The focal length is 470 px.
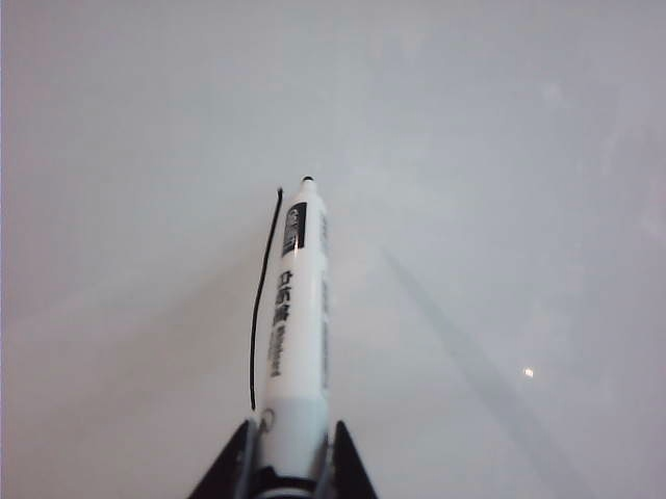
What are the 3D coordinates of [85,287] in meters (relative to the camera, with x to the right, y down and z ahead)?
(-0.153, 0.024, 0.288)

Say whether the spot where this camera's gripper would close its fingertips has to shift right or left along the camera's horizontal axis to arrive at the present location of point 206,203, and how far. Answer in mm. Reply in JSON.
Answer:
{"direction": "left", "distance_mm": 59}

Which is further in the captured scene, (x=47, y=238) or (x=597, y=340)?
(x=47, y=238)

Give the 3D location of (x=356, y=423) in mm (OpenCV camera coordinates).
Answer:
(9, 92, 247)

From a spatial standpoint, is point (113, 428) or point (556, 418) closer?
point (556, 418)

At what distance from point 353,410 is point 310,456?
0.542 ft

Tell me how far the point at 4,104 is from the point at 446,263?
0.264 meters

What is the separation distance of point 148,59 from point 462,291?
0.187 m

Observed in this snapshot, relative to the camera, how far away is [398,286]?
0.219 m

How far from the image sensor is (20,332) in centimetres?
32.0

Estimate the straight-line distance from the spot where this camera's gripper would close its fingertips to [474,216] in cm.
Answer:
13.3

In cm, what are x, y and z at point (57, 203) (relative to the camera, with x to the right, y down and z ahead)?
(-16.4, -2.6, 27.8)

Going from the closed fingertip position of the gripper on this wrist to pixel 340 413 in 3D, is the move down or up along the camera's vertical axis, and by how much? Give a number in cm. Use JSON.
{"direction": "down", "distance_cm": 5.0}

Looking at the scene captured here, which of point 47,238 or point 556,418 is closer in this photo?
point 556,418

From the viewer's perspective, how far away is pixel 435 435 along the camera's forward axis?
23.4cm

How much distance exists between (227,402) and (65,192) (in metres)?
0.153

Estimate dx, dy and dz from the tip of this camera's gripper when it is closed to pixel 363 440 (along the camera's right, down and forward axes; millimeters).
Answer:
(22, 64, 153)

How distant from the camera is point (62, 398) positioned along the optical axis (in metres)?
0.322

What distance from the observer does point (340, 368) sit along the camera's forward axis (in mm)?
242

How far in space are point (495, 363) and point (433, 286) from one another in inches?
1.75

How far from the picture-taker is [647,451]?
201 mm

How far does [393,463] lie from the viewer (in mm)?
246

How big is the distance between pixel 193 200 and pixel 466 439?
0.181 m

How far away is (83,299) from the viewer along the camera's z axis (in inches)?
11.47

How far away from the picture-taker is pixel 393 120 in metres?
0.202
